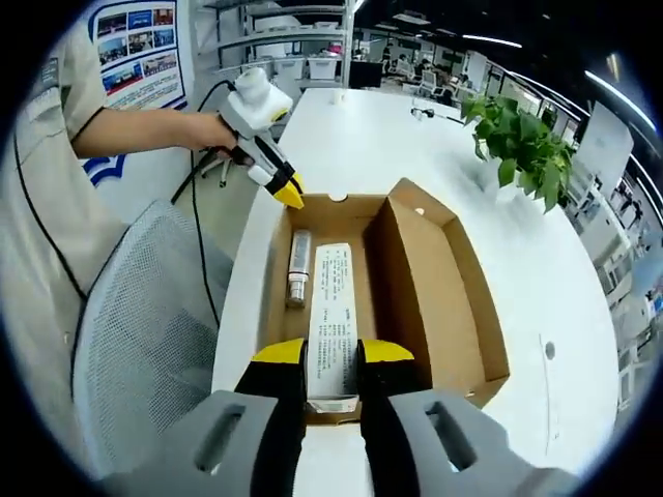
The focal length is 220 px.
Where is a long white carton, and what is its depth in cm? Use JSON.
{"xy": [333, 317], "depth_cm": 11.9}
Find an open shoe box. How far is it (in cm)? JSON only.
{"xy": [455, 300], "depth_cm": 27.1}
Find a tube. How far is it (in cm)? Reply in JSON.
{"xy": [298, 266], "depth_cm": 30.3}
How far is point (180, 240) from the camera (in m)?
0.25
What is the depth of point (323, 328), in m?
0.11
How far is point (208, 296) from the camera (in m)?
0.29
